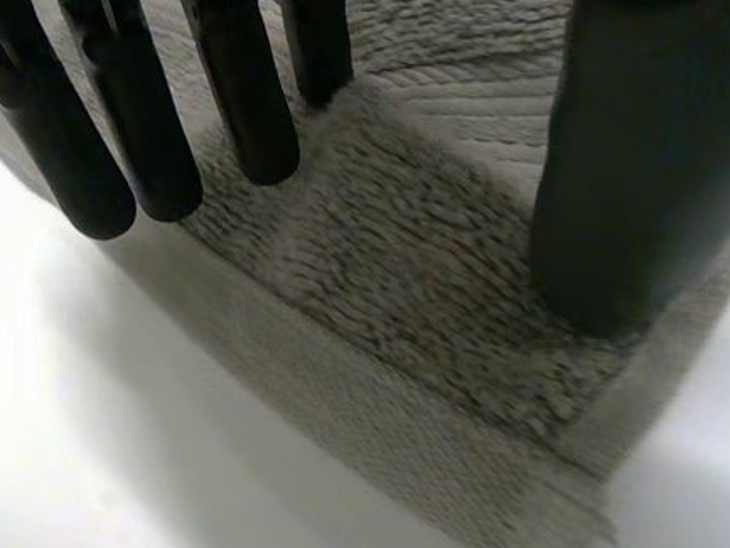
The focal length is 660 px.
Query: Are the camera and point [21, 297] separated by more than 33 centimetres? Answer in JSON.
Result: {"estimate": false}
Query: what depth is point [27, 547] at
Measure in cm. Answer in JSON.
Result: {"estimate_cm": 12.5}
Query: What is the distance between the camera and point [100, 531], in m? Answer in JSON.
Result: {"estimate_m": 0.123}
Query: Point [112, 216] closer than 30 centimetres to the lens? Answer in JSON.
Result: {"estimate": true}
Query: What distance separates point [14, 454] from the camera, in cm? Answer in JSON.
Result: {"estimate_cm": 14.2}
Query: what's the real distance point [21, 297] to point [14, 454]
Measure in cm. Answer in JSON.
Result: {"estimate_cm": 5.2}
